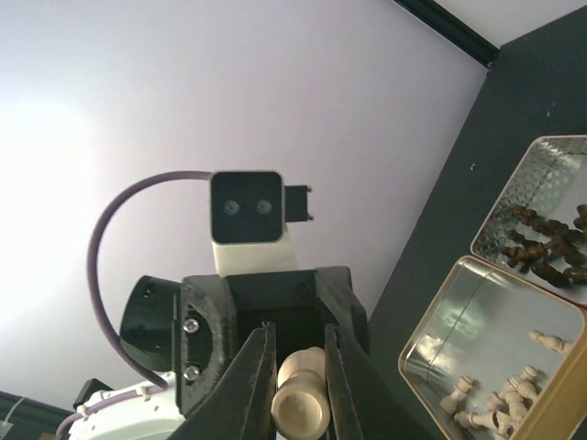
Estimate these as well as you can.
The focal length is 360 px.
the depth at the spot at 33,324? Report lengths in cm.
66.5 centimeters
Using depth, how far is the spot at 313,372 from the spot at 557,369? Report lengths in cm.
31.5 centimeters
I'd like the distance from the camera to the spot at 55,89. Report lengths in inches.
24.5 inches
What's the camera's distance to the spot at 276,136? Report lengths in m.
0.705 meters
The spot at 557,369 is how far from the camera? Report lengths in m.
0.304 meters
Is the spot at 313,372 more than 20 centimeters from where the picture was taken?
no
